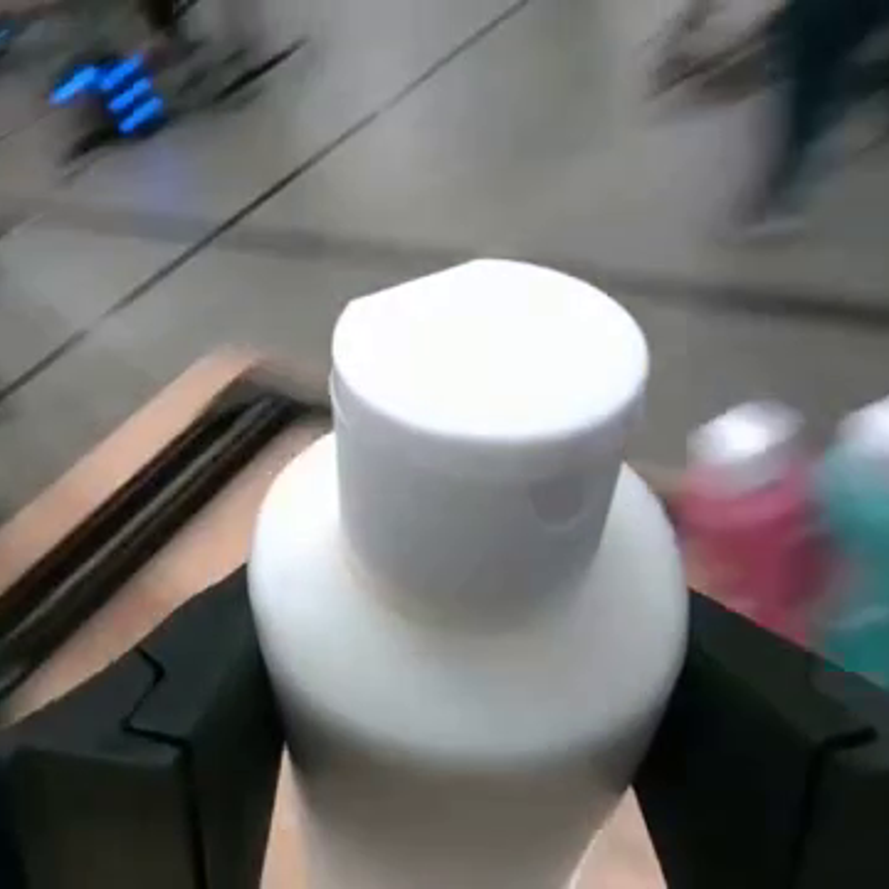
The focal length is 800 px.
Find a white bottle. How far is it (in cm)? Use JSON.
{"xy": [472, 601], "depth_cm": 7.3}
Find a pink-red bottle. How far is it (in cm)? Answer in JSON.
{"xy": [747, 497], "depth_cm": 32.5}
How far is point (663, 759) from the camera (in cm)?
8.4
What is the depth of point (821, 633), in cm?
36.4
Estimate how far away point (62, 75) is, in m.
4.545
